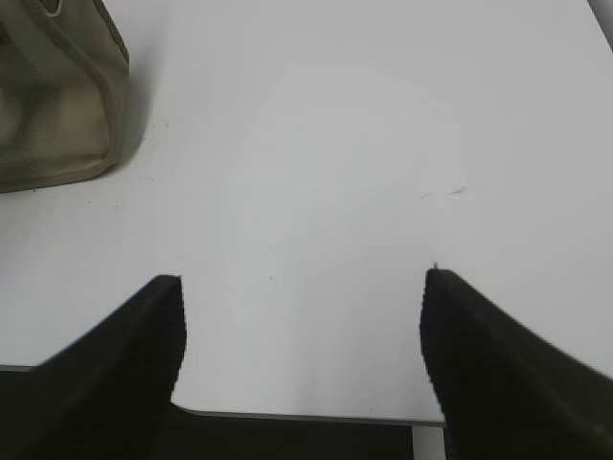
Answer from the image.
Tell me whether the spot at (201,97) is closer to the camera than the spot at (522,310). no
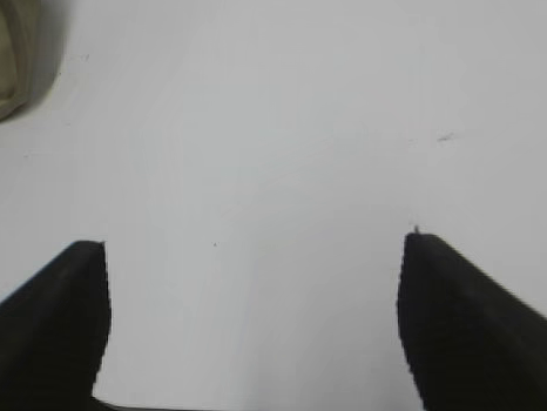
Tell me whether the spot at (440,59) is closer to the camera than the spot at (202,317). no
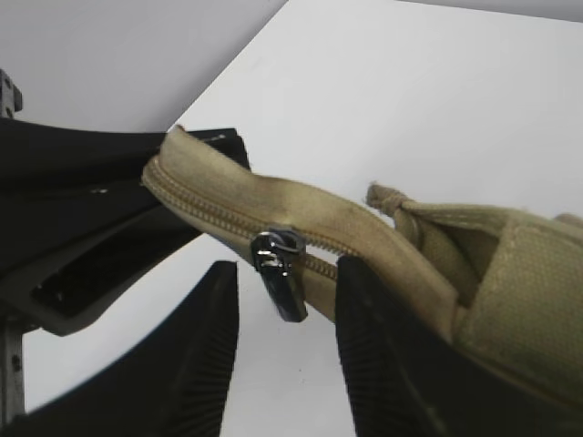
Tell me whether the spot at (209,122) is closer to the camera than the spot at (43,239). no
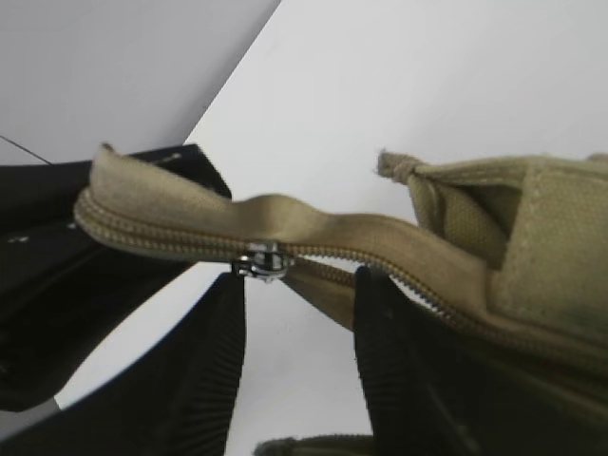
Tell me whether the spot at (182,81) is closer to the camera than the spot at (110,412). no
